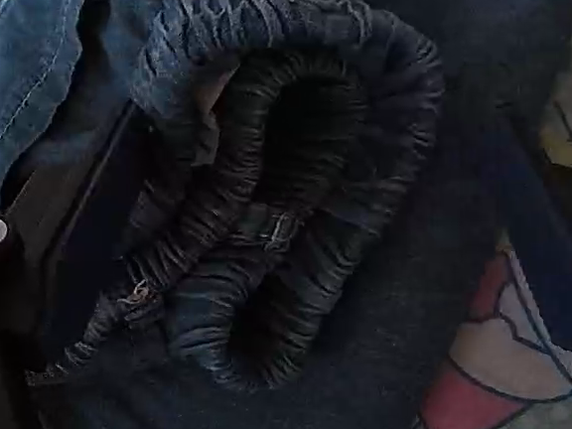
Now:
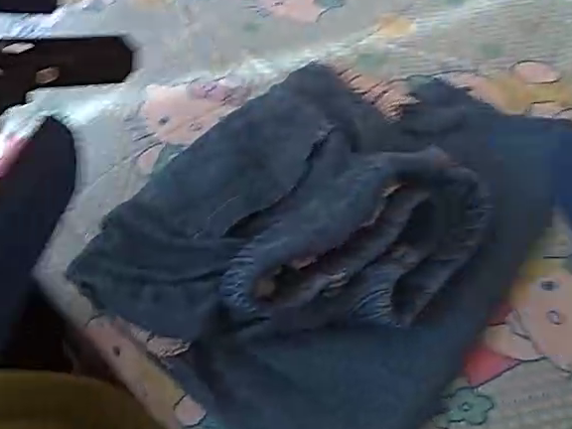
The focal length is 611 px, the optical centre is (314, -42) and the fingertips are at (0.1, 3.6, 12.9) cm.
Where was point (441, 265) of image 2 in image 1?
[338, 239]
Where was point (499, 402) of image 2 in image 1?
out of view
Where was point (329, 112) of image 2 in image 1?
out of view
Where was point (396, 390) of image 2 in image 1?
out of view
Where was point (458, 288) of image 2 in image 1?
[382, 275]
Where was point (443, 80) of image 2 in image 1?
out of view
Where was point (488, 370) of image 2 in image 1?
[465, 424]
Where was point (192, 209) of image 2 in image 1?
out of view
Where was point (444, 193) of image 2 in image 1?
[327, 64]
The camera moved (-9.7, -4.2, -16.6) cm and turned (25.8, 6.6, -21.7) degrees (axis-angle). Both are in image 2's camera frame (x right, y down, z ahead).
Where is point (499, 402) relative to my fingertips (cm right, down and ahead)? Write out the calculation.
Same point in image 1: out of view, so can't triangulate
Estimated depth ≈ 19.8 cm
Right of the camera ≈ 7.7 cm
Down from the camera ≈ 18.7 cm
Offset = (right, down, depth) − fingertips = (7.7, 18.7, 19.8) − (0.1, 3.6, 12.9) = (7.6, 15.1, 6.9) cm
Would the fingertips close on that exact spot? no
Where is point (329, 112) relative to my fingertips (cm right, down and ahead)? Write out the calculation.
Same point in image 1: out of view, so can't triangulate
Estimated depth ≈ 32.9 cm
Right of the camera ≈ 0.8 cm
Down from the camera ≈ 8.5 cm
Offset = (right, down, depth) − fingertips = (0.8, 8.5, 32.9) − (0.1, 3.6, 12.9) = (0.7, 4.9, 20.0) cm
Would the fingertips close on that exact spot? no
